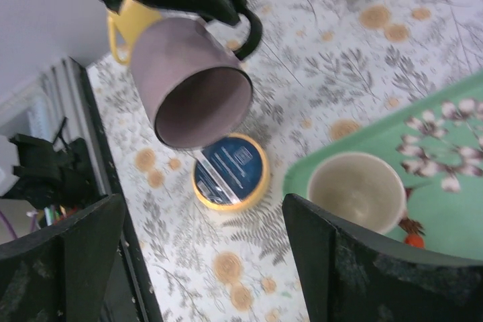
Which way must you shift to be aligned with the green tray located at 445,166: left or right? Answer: right
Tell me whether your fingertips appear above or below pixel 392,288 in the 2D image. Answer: above
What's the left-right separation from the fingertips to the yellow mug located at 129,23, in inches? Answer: left: 5
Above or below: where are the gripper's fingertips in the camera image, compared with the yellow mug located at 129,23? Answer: below
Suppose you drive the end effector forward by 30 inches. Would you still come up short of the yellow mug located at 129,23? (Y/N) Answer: N
